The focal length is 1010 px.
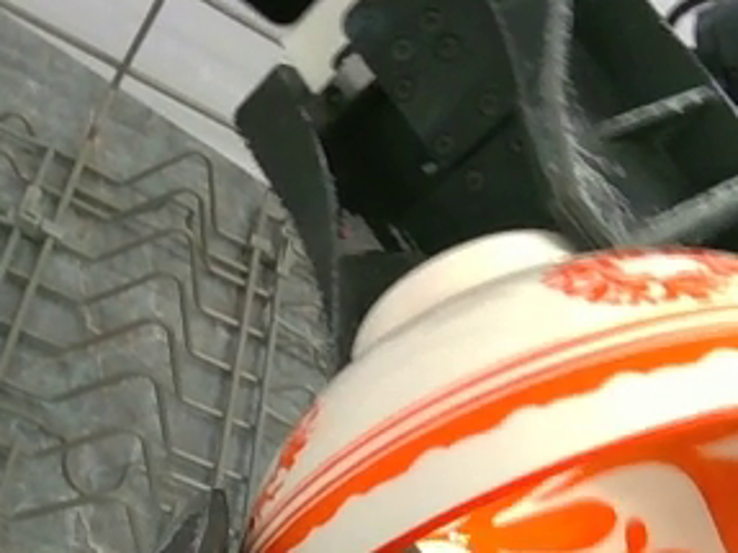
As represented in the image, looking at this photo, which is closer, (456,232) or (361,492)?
(361,492)

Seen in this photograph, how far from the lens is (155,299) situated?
478 mm

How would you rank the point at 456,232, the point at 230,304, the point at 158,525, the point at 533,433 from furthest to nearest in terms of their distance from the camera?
the point at 230,304 > the point at 158,525 > the point at 456,232 > the point at 533,433

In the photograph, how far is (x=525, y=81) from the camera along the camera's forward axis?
0.653 ft

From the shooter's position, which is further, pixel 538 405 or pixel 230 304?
pixel 230 304

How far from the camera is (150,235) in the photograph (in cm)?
49.7

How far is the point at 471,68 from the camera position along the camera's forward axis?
255 mm

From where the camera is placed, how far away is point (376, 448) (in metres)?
0.116

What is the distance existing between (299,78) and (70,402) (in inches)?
7.97

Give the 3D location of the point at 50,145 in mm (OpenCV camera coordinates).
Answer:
(-159, -65, 501)

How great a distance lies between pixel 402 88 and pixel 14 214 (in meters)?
0.258

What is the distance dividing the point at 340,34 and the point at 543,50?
95mm

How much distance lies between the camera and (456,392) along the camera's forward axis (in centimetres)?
11.5

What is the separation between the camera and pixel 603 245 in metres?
0.162

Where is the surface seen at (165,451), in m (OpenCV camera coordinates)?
(-0.088, 0.075, 0.425)

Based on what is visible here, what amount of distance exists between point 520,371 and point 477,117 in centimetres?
15.0

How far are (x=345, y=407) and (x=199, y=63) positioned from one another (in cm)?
51.0

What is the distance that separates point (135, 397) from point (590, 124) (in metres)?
0.288

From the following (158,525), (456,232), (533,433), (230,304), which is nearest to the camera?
(533,433)

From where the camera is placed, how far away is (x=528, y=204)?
0.810 feet

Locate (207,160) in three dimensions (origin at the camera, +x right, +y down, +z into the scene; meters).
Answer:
(-0.090, -0.063, 0.563)

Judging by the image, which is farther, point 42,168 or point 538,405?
point 42,168

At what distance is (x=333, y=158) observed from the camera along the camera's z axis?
26.7 centimetres
